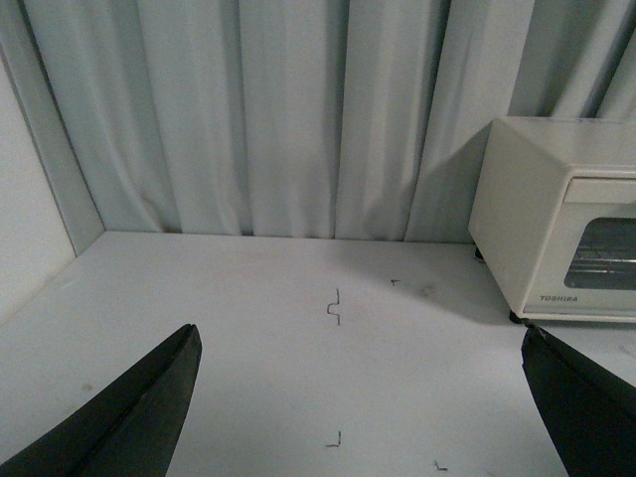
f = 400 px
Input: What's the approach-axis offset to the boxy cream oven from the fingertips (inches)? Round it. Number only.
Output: 10
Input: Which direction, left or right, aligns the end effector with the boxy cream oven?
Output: right
